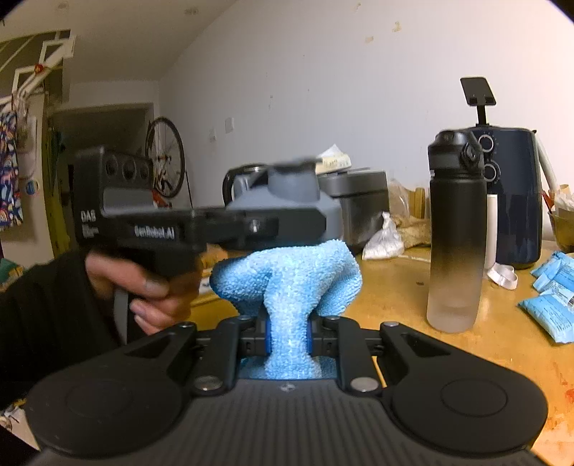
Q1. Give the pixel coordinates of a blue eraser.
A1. No blue eraser in view

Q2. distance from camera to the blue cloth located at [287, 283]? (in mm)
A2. 110mm

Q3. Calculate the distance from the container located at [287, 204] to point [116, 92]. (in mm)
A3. 3016mm

